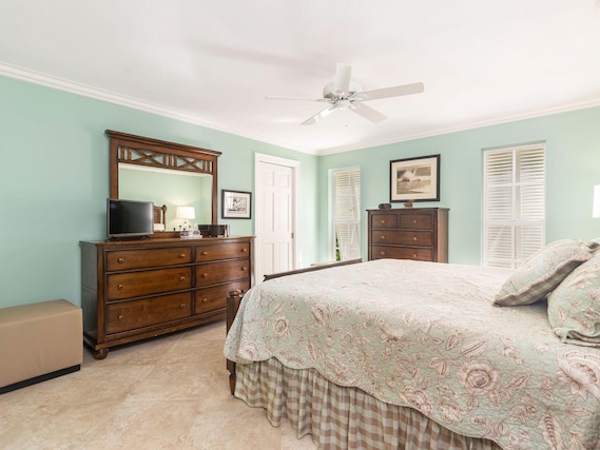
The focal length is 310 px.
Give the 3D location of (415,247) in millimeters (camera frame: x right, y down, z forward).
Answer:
(1568, 299, 4093)

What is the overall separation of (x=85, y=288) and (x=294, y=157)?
3.61 m

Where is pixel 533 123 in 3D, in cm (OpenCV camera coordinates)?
(283, -123, 364)

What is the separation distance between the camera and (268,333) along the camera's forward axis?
1.88m

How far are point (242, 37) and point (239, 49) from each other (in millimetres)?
154

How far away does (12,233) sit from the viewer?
2.73 meters

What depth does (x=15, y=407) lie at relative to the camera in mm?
2082

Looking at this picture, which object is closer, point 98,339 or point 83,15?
point 83,15

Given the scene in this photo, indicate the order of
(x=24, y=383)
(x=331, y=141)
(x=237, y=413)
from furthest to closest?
(x=331, y=141), (x=24, y=383), (x=237, y=413)

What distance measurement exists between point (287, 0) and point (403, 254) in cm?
330

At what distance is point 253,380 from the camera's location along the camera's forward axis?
6.55ft

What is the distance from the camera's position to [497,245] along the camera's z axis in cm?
398

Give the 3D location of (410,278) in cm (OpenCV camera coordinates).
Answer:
(82, 40, 225)

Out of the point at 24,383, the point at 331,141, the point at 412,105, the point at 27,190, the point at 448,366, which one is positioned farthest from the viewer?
the point at 331,141

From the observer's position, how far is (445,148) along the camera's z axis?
4.33 metres

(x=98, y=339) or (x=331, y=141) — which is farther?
(x=331, y=141)

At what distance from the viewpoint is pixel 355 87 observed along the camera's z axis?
2598 mm

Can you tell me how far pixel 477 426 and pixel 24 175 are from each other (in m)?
3.71

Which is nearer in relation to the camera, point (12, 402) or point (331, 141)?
point (12, 402)

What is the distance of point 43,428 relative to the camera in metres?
1.86

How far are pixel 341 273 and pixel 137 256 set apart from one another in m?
1.94

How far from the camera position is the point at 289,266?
5.40 metres

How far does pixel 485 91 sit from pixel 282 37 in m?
2.20
